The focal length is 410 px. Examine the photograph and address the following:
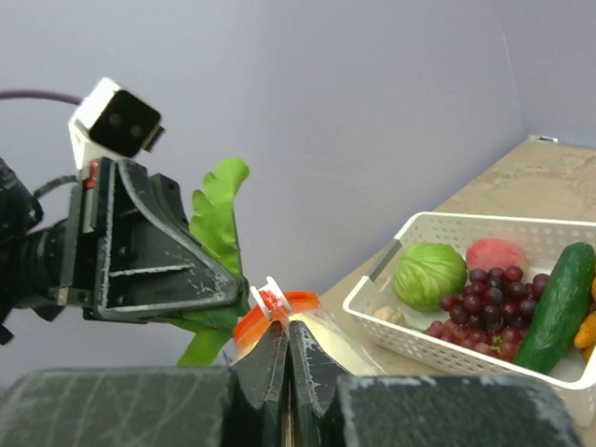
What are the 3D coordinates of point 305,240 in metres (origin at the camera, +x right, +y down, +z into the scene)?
(0.014, 0.031, 0.724)

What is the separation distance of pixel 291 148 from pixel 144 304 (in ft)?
1.546

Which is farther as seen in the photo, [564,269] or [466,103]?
[466,103]

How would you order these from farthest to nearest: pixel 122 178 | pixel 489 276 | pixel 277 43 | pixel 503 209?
pixel 503 209 → pixel 277 43 → pixel 489 276 → pixel 122 178

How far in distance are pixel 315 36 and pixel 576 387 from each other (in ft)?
1.816

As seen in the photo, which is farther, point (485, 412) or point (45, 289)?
point (45, 289)

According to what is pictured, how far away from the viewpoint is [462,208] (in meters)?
0.733

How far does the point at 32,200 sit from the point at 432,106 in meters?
0.648

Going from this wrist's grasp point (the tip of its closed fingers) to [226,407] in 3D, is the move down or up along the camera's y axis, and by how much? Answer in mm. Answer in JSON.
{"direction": "up", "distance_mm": 20}

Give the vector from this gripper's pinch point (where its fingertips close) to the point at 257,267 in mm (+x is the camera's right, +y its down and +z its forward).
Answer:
(-68, 40, 562)

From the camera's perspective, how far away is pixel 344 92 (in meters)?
0.666

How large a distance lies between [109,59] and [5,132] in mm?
167

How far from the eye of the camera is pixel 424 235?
2.072 ft

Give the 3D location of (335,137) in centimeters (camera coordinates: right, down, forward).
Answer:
(6.3, -14.5, 68.4)

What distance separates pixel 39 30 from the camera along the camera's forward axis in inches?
19.82

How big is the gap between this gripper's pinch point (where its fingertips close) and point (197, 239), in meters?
0.108

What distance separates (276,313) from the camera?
140mm

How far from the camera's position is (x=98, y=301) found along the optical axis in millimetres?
230

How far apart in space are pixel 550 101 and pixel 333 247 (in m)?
0.471

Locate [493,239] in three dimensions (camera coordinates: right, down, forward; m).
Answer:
(0.256, 0.021, 0.530)

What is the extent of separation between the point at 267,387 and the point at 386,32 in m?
0.688

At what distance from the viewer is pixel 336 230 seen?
2.422ft

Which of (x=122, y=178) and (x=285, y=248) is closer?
(x=122, y=178)

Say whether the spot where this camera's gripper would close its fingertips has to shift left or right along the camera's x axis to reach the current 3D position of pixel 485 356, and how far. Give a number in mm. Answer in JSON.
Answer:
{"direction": "right", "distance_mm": 188}

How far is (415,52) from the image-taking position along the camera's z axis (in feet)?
2.248

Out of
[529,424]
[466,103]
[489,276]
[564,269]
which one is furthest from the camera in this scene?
[466,103]

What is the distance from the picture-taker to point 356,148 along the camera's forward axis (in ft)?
2.304
